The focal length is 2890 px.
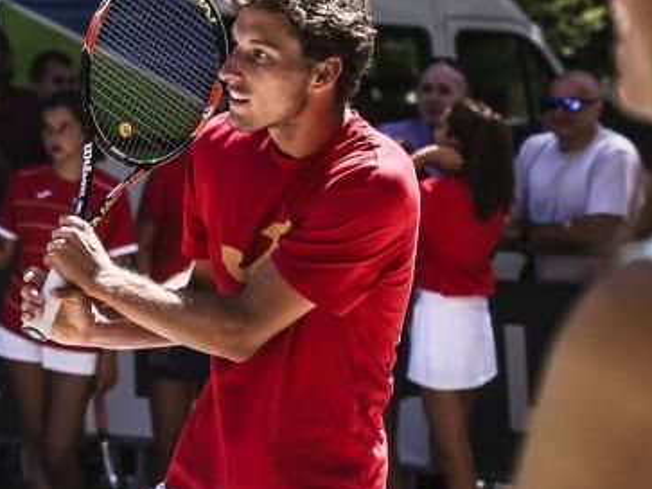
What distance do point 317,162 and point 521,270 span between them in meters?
7.23

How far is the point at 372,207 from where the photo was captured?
5.68m

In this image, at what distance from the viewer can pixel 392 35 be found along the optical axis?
61.3 feet

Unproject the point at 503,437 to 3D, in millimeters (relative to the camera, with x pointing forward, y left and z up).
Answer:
(12428, -765, -832)

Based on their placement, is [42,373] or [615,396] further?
[42,373]

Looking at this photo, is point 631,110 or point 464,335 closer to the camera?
point 631,110

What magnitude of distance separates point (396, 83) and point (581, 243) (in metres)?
5.94

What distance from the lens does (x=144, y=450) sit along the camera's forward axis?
1367 centimetres

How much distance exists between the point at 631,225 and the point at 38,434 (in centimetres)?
1001

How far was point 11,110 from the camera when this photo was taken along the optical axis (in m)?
13.9

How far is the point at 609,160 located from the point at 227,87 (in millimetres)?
7344

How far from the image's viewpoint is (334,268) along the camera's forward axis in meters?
5.59

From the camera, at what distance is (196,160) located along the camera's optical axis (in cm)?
601

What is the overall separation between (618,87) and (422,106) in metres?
10.9

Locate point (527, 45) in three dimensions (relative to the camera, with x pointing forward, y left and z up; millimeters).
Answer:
(19535, -1361, 1345)

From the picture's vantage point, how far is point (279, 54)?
5.77 meters

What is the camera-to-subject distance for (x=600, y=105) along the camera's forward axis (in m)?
13.3

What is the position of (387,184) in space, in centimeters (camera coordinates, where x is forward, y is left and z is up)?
(575, -12, 12)

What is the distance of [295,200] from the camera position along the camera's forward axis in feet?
18.9

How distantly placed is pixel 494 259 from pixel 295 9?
732cm
